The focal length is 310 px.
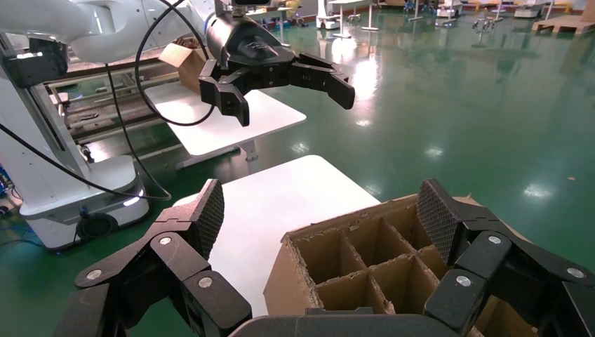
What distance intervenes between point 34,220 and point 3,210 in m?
0.711

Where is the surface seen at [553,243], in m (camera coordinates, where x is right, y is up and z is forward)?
(1.246, -0.354, 1.488)

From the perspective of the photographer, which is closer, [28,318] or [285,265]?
[285,265]

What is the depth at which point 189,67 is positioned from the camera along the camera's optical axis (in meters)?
2.263

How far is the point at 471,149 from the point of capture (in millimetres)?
2229

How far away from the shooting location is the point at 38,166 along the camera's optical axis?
1.436 m

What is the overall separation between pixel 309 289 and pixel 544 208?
1.875m

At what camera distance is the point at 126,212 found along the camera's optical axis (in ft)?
5.875

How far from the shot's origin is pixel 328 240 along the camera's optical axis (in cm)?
50.7

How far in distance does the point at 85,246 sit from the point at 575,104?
397.8 centimetres

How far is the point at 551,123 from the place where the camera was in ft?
8.125

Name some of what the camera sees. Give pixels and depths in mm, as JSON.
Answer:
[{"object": "white tabletop", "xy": [281, 203], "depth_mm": 985}]

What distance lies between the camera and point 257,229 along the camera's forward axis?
2.906ft

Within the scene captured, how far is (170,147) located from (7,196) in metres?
1.106

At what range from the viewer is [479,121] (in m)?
2.585

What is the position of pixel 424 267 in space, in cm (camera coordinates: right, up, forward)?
(17.7, -13.6, 43.3)

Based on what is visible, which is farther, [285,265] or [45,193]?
[45,193]

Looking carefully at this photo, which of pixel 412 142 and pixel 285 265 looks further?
pixel 412 142
